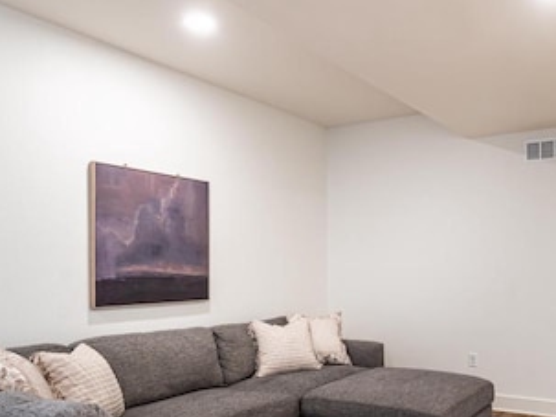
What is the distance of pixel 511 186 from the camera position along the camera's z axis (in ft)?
13.9

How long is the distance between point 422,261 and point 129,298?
7.88ft

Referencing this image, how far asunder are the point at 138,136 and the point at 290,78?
110 cm

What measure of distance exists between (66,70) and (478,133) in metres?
2.88

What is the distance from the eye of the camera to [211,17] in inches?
126

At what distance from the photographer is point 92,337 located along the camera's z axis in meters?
3.45

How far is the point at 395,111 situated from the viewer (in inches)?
186

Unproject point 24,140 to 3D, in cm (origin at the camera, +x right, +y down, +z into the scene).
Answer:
(-129, -33, 328)

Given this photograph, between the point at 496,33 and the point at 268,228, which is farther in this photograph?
the point at 268,228

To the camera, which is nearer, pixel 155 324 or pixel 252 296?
pixel 155 324

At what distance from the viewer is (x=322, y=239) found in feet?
17.3

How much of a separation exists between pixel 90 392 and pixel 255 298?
1.85 m

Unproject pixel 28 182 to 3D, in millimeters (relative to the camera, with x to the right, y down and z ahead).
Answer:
(-1279, -111, 3275)

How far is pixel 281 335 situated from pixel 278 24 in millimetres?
2210

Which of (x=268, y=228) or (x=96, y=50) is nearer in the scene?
(x=96, y=50)

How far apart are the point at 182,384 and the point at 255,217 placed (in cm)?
160

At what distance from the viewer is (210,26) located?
10.8 feet

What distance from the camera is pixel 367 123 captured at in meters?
5.14

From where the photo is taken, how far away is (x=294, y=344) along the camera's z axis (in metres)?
3.94

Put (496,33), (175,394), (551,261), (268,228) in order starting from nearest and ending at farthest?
1. (496,33)
2. (175,394)
3. (551,261)
4. (268,228)

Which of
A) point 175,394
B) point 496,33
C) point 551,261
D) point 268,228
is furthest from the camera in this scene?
point 268,228

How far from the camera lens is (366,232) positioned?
16.6 feet

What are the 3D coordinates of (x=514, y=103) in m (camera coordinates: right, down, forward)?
(1.58, -0.70, 3.52)
